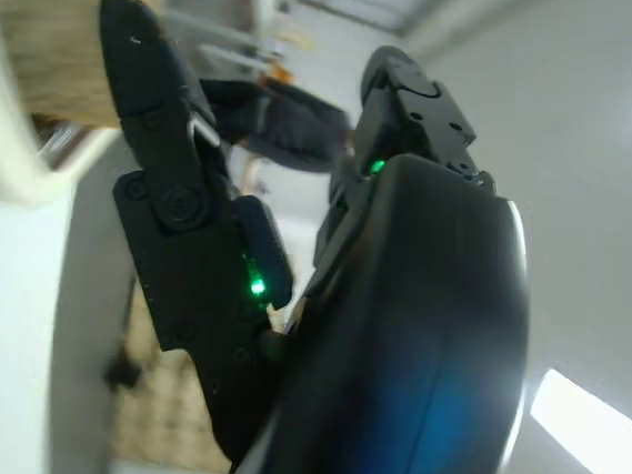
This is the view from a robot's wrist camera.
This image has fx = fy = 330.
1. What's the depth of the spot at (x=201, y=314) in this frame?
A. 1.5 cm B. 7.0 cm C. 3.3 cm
B
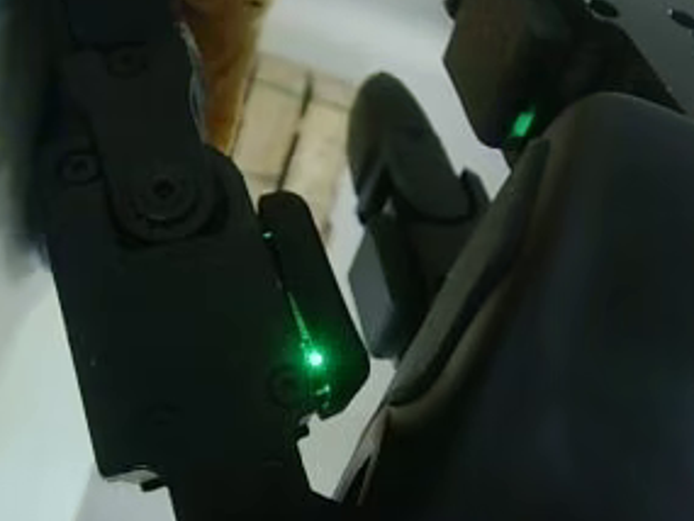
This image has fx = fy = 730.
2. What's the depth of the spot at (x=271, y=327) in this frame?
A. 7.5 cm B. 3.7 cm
A
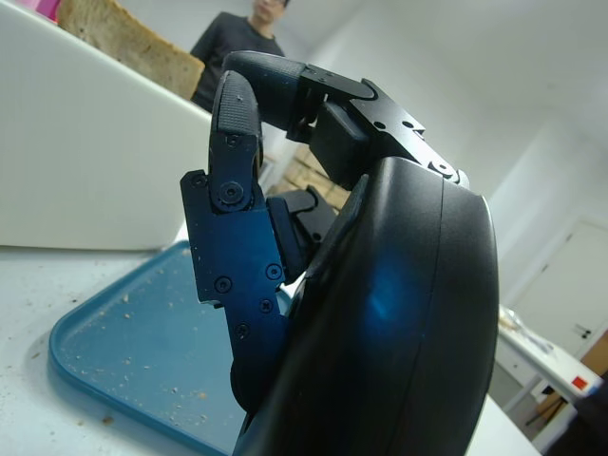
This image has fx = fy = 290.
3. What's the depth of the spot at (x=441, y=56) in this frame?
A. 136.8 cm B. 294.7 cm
B
